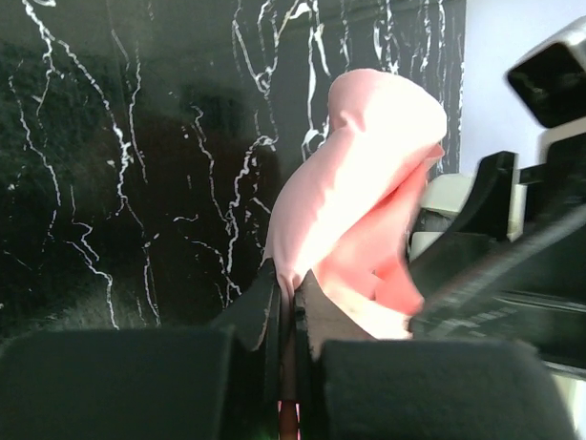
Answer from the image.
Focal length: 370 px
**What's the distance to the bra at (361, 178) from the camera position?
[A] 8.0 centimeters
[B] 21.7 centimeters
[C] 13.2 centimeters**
[C]

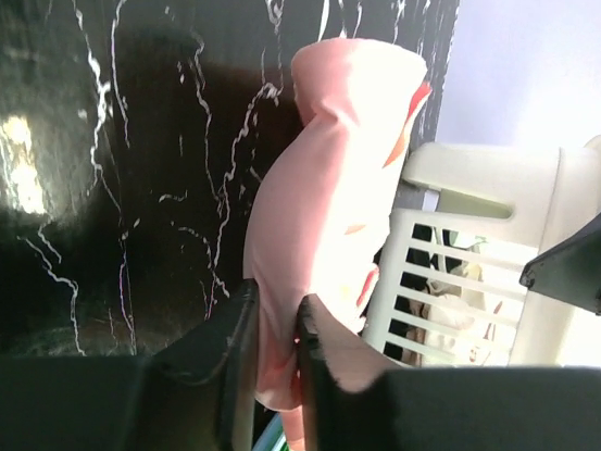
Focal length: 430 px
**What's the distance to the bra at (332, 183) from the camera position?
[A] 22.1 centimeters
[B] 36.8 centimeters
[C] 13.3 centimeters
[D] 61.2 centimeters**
[C]

